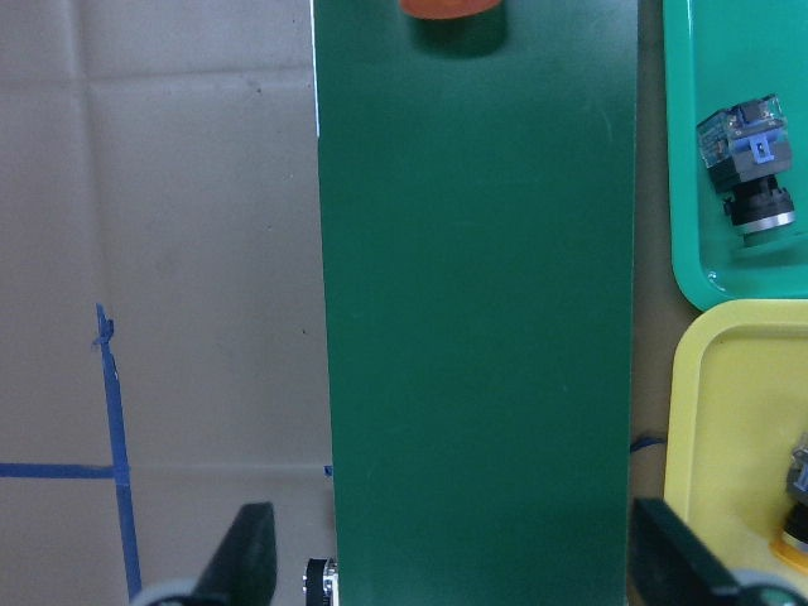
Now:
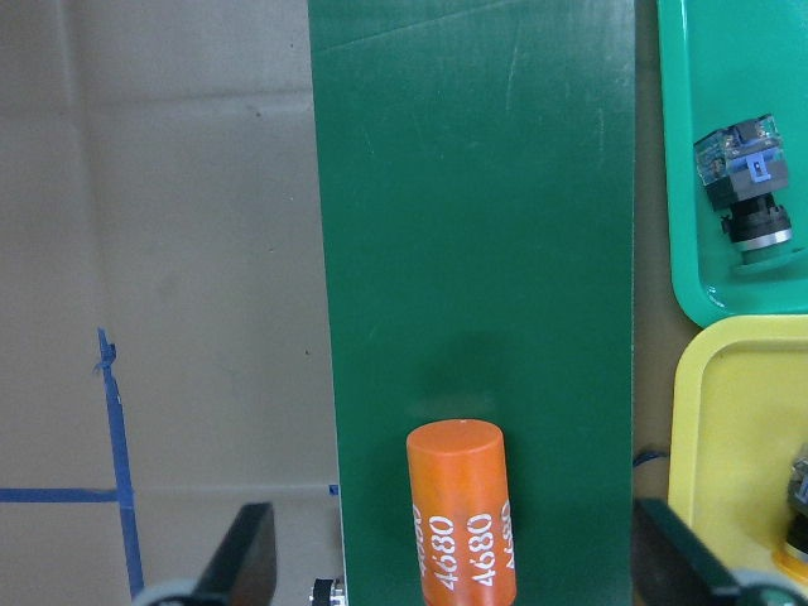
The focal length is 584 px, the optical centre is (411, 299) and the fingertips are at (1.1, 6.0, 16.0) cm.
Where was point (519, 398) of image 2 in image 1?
[514, 387]
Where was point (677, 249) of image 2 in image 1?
[678, 232]
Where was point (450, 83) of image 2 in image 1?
[451, 73]
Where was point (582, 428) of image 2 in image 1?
[579, 420]
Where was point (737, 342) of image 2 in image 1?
[738, 327]
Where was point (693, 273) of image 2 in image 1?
[694, 256]
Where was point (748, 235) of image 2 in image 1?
[750, 217]
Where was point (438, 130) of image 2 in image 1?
[439, 121]
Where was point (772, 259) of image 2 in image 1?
[773, 242]
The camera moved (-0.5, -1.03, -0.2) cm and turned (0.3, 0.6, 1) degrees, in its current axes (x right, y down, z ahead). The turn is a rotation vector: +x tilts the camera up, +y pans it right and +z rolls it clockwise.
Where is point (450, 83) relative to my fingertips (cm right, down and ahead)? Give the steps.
In image 1: (451, 73)
Lens distortion: small
Corrected for the turn = (451, 73) rotated by (-0.3, -0.6, -1) degrees = (441, 76)
Shift in x = 441 - 450 = -9 px, too small to triangulate
Depth by eye: about 27.1 cm
Right of the camera = (x - centre x) * depth / focal length = (450 - 411) * 27.1 / 584 = 1.8 cm
Down from the camera = (y - centre y) * depth / focal length = (83 - 299) * 27.1 / 584 = -10.0 cm
From the fingertips = (right, down, depth) - fingertips = (1.8, -10.0, 27.1) - (1.1, 6.0, 16.0) = (0.7, -16.0, 11.1) cm
If I closed now, would that point be between the fingertips? no
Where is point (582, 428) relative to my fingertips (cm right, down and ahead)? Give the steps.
In image 1: (579, 420)
Lens distortion: small
Corrected for the turn = (579, 420) rotated by (-0.3, -0.6, -1) degrees = (575, 420)
Shift in y = 420 - 428 = -8 px, too small to triangulate
Depth by eye: about 28.8 cm
Right of the camera = (x - centre x) * depth / focal length = (582 - 411) * 28.8 / 584 = 8.4 cm
Down from the camera = (y - centre y) * depth / focal length = (428 - 299) * 28.8 / 584 = 6.4 cm
From the fingertips = (right, down, depth) - fingertips = (8.4, 6.4, 28.8) - (1.1, 6.0, 16.0) = (7.3, 0.4, 12.8) cm
If I closed now, would that point be between the fingertips? no
